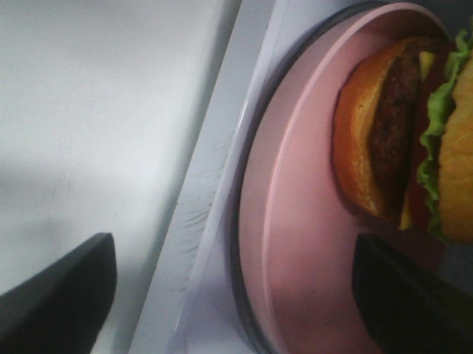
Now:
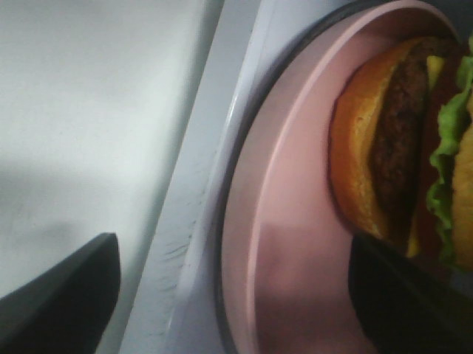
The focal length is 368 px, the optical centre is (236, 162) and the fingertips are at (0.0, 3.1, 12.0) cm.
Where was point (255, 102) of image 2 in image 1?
[268, 91]
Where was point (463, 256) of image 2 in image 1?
[448, 224]
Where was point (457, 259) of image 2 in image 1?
[444, 227]
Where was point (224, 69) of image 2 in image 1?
[241, 59]
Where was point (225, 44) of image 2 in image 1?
[242, 36]
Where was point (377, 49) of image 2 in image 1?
[376, 46]
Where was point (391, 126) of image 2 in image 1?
[387, 112]
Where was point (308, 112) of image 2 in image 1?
[315, 100]
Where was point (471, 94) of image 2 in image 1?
[457, 83]
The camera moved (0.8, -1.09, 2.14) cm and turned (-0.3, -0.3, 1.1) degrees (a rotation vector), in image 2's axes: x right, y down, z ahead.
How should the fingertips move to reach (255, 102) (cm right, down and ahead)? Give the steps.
In image 1: (268, 91)
Lens distortion: small
Without the rotation = (268, 91) rotated by (0.3, 0.3, -1.1) degrees = (269, 88)
Parallax in x = 269 − 255 = 14 px
Pixels from centre = 269 − 236 = 33 px
Depth = (focal length × move right − pixels from centre × move ahead) ÷ parallax = (368 × 0.8 − 33 × 2.14) ÷ 14 = (294.4 − 70.62) ÷ 14 = 223.78 ÷ 14 = 16.0 cm
Right of the camera = (x − centre x) × depth ÷ focal length = (255 − 236) × 16.0 ÷ 368 = 0.8 cm
Down from the camera = (y − centre y) × depth ÷ focal length = (102 − 162) × 16.0 ÷ 368 = -2.6 cm
From the fingertips = (right, down, depth) − fingertips = (0.8, -2.6, 16.0) − (0.0, 3.1, 12.0) = (0.8, -5.7, 4.0) cm
Between the fingers? no
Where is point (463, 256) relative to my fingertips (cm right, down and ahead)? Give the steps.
In image 1: (448, 224)
Lens distortion: small
Without the rotation = (448, 224) rotated by (0.3, 0.3, -1.1) degrees = (452, 218)
Parallax in y = 218 − 256 = -38 px
Pixels from centre = 218 − 162 = 56 px
Depth = (focal length × move down − pixels from centre × move ahead) ÷ parallax = (368 × (-1.09) − 56 × 2.14) ÷ (-38) = (-401.12 − 119.84) ÷ (-38) = -520.96 ÷ (-38) = 13.7 cm
Right of the camera ≈ 8.3 cm
Down from the camera ≈ 3.4 cm
From the fingertips = (right, down, depth) − fingertips = (8.3, 3.4, 13.7) − (0.0, 3.1, 12.0) = (8.3, 0.3, 1.7) cm
Between the fingers? no
